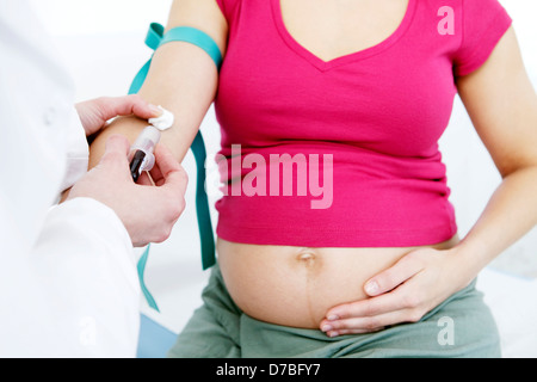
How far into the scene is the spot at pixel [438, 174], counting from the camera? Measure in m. Approx. 1.039 meters
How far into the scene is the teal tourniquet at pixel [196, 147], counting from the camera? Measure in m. Approx. 1.066 meters
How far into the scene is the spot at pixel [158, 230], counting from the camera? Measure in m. Approx. 0.770 meters
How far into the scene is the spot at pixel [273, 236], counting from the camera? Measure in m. Approx. 0.967 meters
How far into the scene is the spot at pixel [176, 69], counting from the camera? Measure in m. Approx. 0.958 meters
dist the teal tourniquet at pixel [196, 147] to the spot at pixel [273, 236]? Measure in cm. Approx. 18.2 centimeters
